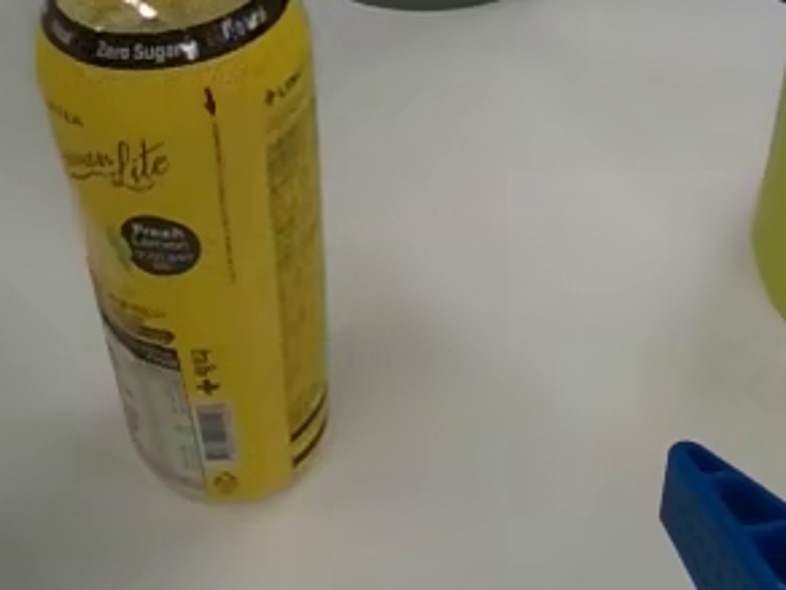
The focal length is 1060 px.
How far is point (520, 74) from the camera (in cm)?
46.7
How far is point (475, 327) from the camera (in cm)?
36.7
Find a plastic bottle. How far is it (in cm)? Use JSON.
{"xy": [176, 82], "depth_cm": 21.5}
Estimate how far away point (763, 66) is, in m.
0.462
